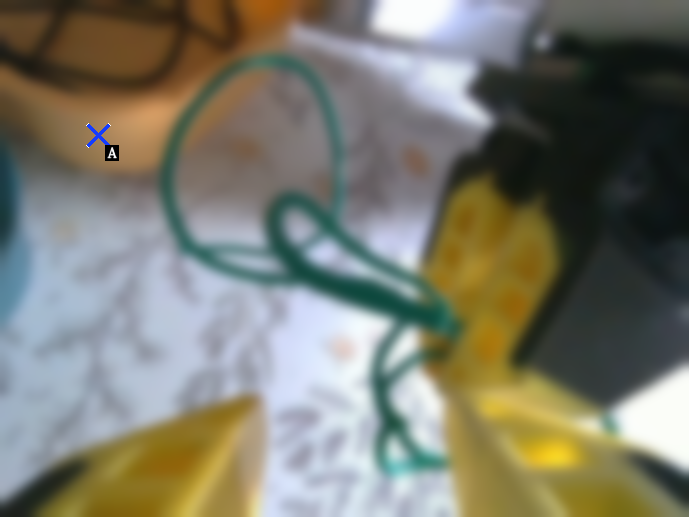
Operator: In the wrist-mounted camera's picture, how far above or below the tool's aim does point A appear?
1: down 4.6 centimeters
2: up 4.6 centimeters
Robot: 2
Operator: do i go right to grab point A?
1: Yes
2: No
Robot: 2
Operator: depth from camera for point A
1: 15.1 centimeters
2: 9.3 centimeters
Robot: 1
